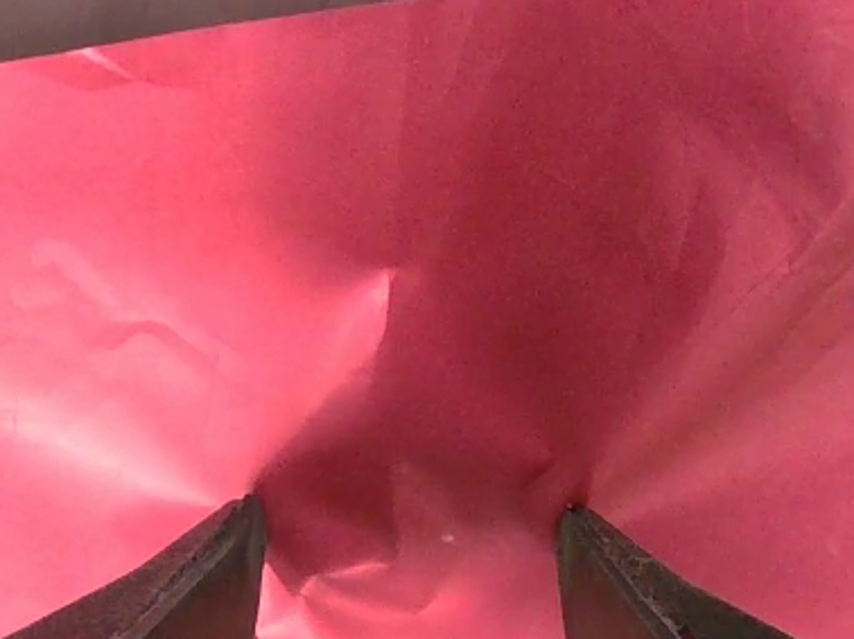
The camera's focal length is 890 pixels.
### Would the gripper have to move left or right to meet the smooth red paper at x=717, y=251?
right

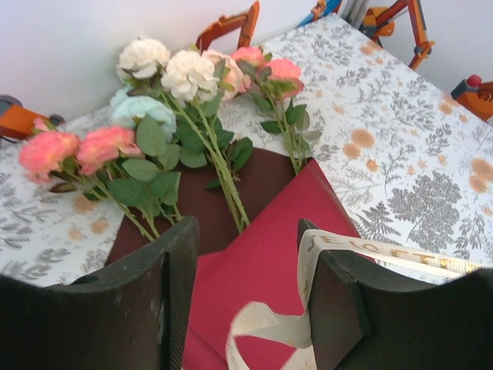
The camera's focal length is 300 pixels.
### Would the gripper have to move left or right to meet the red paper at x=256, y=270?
right

